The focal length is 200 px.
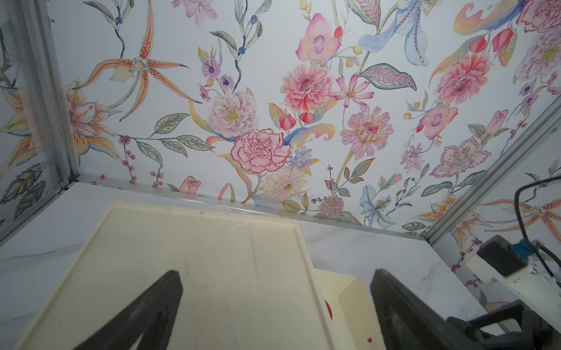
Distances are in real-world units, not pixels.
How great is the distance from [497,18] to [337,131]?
40.5 centimetres

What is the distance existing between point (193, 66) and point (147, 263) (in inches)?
15.19

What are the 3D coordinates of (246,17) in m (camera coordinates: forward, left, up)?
(0.385, 0.061, 0.282)

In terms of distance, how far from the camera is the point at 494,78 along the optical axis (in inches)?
19.99

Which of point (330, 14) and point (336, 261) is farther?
point (336, 261)

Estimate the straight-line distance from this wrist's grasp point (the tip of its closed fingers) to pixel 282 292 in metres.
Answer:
0.090

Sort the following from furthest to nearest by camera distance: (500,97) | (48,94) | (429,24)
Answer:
1. (500,97)
2. (429,24)
3. (48,94)

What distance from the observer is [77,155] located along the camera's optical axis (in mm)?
474

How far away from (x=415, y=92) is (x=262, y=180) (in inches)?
18.21

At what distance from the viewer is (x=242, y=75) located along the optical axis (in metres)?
0.436

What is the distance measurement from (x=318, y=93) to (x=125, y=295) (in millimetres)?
475

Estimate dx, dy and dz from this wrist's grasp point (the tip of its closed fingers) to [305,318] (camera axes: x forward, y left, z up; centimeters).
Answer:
(6.5, -2.2, -6.2)

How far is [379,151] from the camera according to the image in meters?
0.590

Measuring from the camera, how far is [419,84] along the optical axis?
19.63 inches

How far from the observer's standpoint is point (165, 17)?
0.368 metres

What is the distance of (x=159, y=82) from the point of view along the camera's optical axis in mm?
421

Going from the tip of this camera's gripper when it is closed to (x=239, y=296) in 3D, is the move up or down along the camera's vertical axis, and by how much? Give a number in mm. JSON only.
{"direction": "down", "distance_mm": 43}

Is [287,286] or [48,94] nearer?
[287,286]

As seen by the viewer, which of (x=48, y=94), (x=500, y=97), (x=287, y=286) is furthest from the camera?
(x=500, y=97)

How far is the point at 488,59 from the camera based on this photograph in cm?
48.2

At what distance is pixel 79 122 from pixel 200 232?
1.543ft

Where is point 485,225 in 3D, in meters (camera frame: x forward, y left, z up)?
(0.658, -0.696, -0.173)

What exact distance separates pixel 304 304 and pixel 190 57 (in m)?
0.452

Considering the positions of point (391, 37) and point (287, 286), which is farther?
point (391, 37)

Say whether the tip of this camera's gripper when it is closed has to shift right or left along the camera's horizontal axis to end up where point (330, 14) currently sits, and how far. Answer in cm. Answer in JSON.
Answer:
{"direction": "right", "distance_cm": 10.6}

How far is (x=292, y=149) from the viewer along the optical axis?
54.5cm

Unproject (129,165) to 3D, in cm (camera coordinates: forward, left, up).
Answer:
(50.3, 38.0, 1.3)
